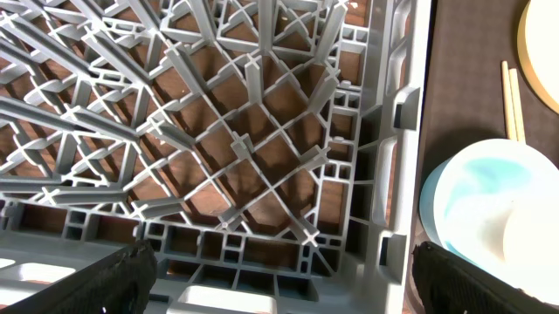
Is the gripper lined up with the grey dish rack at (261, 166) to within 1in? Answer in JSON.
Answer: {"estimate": false}
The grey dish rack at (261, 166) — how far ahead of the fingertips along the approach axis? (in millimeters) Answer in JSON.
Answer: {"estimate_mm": 164}
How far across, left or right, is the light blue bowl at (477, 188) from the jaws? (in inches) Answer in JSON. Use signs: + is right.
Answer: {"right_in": 7.4}
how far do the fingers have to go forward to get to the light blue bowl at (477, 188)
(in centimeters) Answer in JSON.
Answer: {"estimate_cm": 16.0}
